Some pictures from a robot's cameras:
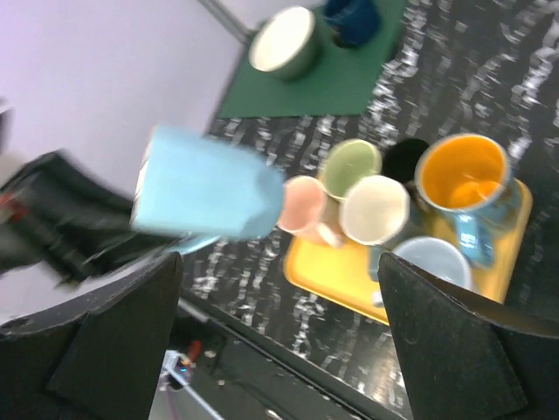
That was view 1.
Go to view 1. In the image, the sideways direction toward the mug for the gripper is right.
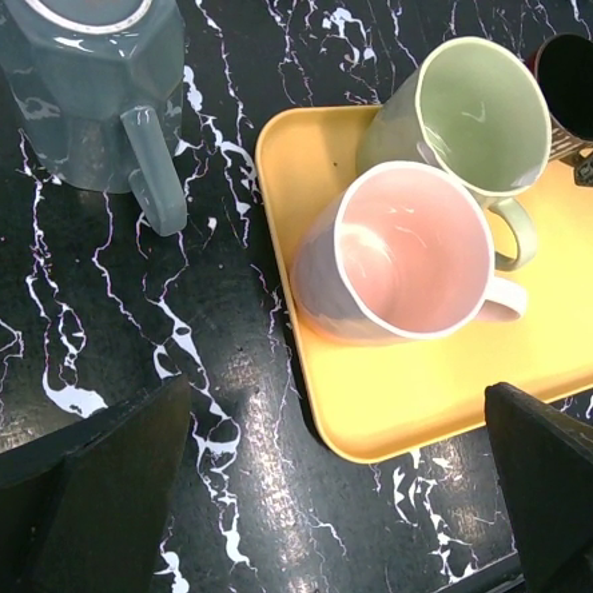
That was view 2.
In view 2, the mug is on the right.
